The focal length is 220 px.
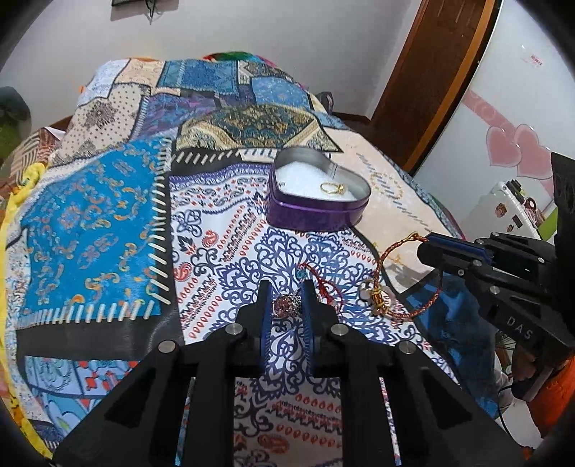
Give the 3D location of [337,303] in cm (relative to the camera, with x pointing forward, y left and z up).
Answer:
(15.4, -3.6, -5.3)

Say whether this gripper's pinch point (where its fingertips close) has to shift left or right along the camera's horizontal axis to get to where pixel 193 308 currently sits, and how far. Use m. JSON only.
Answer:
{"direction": "left", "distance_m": 0.068}

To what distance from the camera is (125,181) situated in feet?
0.64

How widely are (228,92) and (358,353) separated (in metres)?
0.68

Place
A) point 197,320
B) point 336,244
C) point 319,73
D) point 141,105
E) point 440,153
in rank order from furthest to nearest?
point 319,73 > point 440,153 > point 141,105 > point 336,244 > point 197,320

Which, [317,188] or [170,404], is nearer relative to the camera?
[170,404]

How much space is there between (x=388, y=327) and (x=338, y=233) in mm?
94

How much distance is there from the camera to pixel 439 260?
127 mm

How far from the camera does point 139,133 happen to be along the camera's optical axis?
34.4cm

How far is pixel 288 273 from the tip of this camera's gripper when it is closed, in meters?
0.03

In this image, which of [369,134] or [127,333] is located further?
[369,134]

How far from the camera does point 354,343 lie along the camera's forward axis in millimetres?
68

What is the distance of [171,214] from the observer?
0.579 ft

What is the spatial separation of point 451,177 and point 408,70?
4.050 feet

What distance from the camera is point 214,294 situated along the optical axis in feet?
0.50

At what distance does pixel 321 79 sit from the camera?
1.50 metres

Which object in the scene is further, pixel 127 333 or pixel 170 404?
pixel 127 333

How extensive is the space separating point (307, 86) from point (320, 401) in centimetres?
191.2

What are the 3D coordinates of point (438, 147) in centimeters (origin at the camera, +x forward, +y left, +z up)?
(96.1, -84.1, 46.7)

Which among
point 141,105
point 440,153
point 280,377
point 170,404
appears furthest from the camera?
point 440,153

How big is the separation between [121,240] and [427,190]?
138.5cm

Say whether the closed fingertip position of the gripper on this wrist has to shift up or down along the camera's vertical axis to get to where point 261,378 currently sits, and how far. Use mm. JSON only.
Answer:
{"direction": "down", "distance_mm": 57}

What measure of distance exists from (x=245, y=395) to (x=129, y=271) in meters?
0.12

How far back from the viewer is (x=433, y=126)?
2.989ft

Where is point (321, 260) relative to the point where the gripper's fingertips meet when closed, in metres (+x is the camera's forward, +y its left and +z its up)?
(0.045, -0.027, 0.011)

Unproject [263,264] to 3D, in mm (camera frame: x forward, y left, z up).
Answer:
(166, 19, -25)

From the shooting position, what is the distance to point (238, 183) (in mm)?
214
